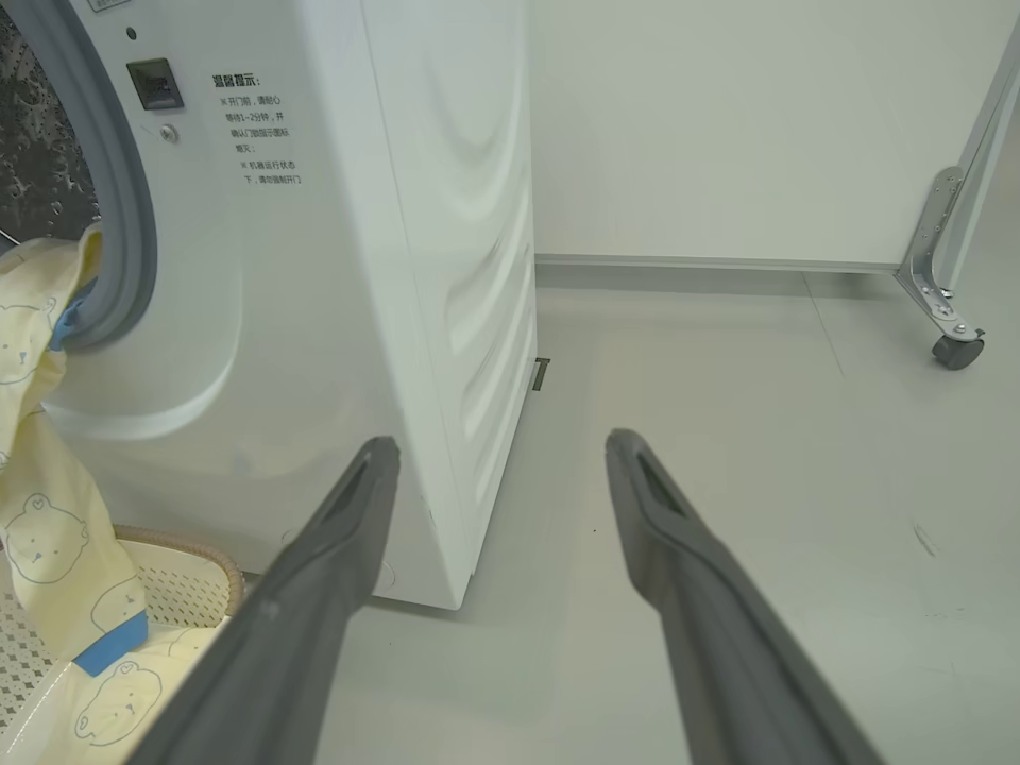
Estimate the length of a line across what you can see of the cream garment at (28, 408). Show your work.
Actual size ≈ 32.8 cm
Edges: (10, 251), (59, 658)
Size in pixels = sqrt((59 - 10)^2 + (658 - 251)^2) = 410 px
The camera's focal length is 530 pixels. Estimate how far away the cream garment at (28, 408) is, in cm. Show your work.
Distance from the camera = focal length * actual size / size in pixels = 530 * 32.8 / 410 = 42.4 cm
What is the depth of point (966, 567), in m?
0.503
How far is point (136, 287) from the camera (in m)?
0.325
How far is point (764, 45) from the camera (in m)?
0.644
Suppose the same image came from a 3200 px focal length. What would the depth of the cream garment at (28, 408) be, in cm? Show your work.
Distance from the camera = focal length * actual size / size in pixels = 3200 * 32.8 / 410 = 256.0 cm
